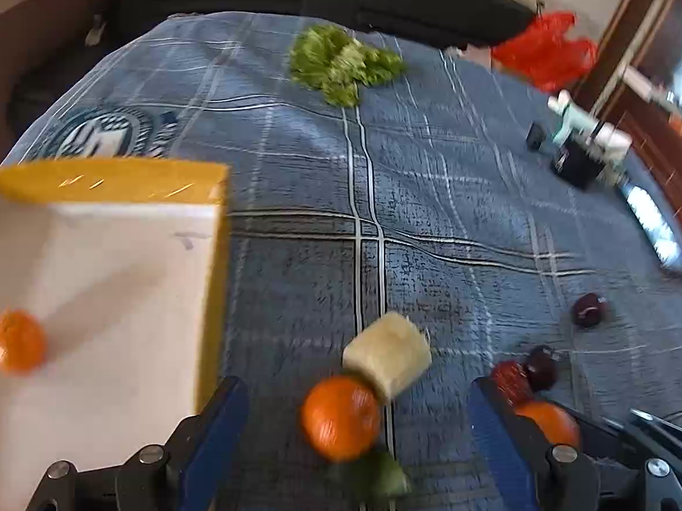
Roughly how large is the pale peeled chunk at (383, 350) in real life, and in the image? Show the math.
Actual size: about 3.4 cm
Edges: (363, 330), (414, 381)
Size in the image = sqrt((414 - 363)^2 + (381 - 330)^2) = 72 px
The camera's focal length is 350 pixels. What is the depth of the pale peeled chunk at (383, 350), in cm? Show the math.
Depth = focal length * actual size / size in the image = 350 * 3.4 / 72 = 16.5 cm
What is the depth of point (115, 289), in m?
0.17
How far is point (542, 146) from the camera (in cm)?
37.5
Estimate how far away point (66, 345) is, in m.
0.14
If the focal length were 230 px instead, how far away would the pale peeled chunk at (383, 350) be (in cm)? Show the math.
Depth = focal length * actual size / size in the image = 230 * 3.4 / 72 = 10.9 cm
